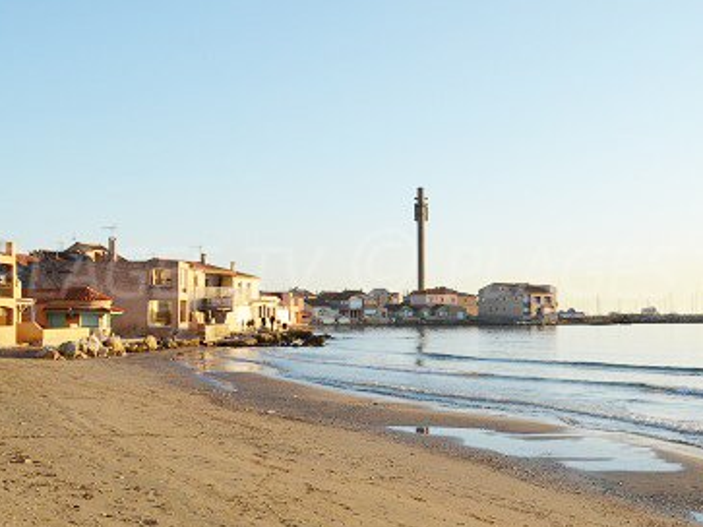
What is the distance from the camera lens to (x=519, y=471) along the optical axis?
1571 centimetres

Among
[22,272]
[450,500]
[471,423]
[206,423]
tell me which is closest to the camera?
[450,500]

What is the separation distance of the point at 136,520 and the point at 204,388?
24.7 metres

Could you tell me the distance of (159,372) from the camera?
134 feet

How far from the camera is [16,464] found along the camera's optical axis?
12.0 metres

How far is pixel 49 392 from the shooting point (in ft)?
82.6

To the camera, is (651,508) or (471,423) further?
(471,423)

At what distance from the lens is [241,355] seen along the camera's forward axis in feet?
209

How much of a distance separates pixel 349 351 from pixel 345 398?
44963mm

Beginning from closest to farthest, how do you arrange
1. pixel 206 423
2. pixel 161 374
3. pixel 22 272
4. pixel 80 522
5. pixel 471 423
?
1. pixel 80 522
2. pixel 206 423
3. pixel 471 423
4. pixel 161 374
5. pixel 22 272

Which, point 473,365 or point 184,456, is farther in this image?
point 473,365

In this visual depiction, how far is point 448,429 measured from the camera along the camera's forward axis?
2281 cm

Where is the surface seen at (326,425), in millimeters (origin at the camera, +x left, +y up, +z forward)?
(657, -4309, 22443)

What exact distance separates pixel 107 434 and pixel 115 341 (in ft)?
134

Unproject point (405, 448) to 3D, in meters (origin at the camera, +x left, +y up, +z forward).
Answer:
(-1.19, -4.07, 18.34)

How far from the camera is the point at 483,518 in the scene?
10.8m

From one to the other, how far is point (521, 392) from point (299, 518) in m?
27.9

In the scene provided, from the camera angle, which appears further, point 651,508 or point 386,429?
point 386,429

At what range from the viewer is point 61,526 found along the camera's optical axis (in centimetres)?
841

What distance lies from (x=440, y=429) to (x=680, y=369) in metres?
32.9

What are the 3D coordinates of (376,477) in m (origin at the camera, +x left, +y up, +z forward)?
(-0.41, -3.51, 13.69)

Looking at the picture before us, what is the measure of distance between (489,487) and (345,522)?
4.91 meters

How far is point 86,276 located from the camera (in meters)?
77.3
